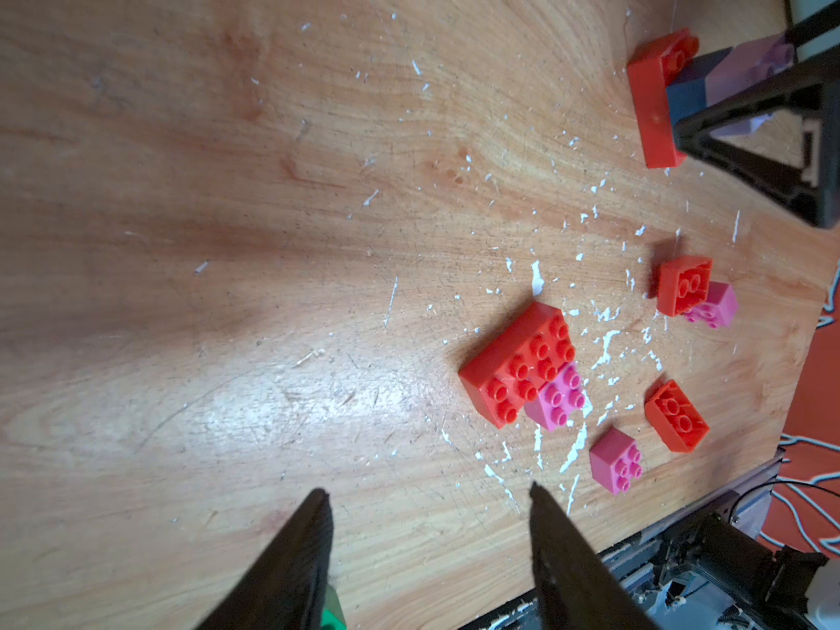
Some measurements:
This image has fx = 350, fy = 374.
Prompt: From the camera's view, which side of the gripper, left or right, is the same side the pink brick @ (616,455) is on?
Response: Right.

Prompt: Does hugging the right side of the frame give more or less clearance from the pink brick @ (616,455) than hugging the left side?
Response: Less.

